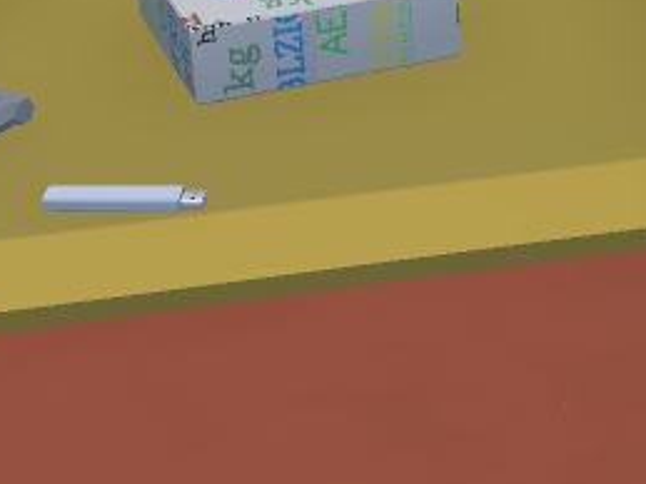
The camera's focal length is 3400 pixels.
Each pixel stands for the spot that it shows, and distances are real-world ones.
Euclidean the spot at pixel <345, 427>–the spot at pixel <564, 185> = 5.4 in
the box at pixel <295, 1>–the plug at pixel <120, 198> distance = 4.1 in
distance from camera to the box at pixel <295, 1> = 42.7 in
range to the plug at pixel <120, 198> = 40.2 in
